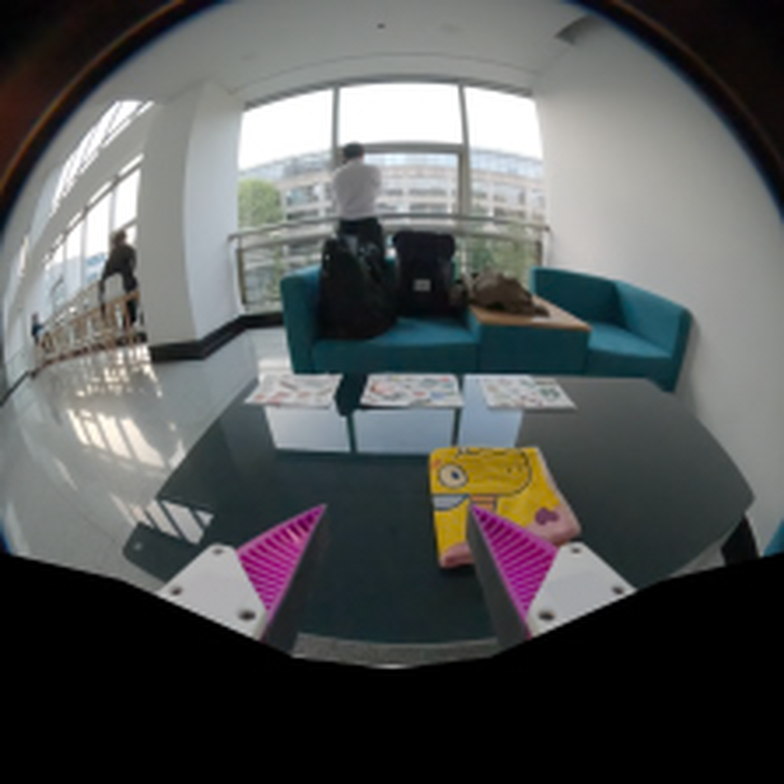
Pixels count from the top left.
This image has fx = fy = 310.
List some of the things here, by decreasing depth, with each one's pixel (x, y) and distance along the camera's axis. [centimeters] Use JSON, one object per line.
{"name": "black backpack", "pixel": [425, 260], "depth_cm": 135.3}
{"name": "teal sofa", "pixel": [635, 334], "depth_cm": 126.4}
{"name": "brown bag", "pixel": [491, 288], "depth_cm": 107.2}
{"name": "teal sofa", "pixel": [411, 344], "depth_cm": 105.8}
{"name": "black backpack", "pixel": [355, 288], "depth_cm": 102.9}
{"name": "printed paper sheet", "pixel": [274, 390], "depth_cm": 69.5}
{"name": "printed paper sheet", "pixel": [383, 390], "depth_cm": 68.1}
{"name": "printed paper sheet", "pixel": [502, 390], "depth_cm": 66.8}
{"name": "yellow folded towel", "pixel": [516, 484], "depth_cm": 37.8}

